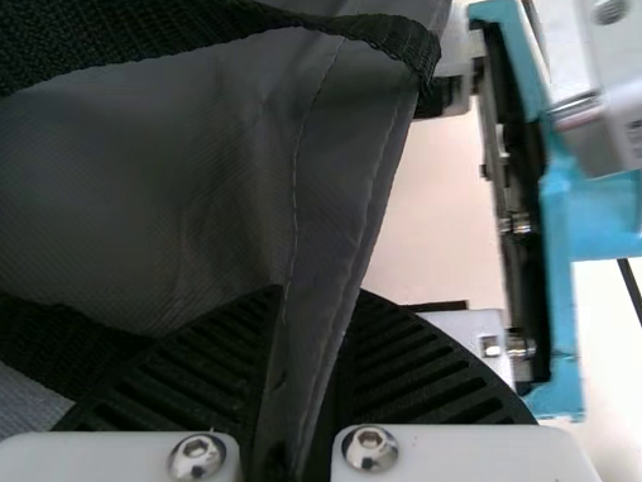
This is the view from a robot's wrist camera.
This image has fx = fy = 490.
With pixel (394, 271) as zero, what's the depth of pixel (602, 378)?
67 mm
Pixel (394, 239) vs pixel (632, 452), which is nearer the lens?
Pixel (394, 239)
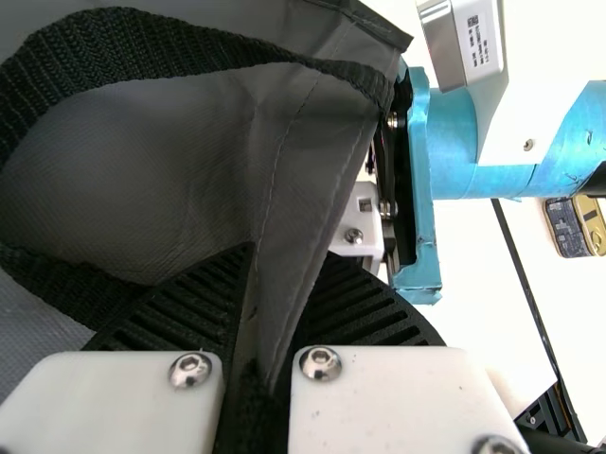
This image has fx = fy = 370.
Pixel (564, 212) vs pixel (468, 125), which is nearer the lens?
Pixel (468, 125)
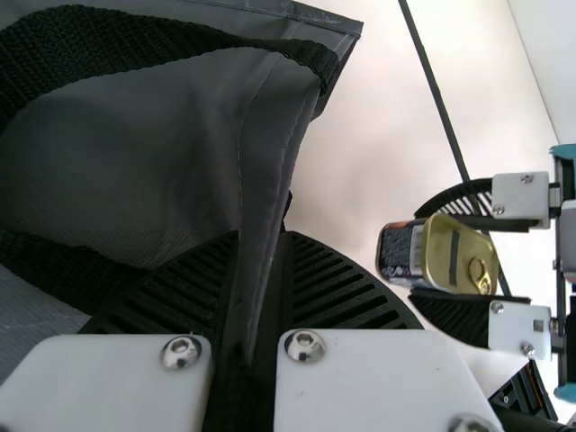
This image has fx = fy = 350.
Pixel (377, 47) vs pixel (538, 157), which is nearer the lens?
Pixel (377, 47)
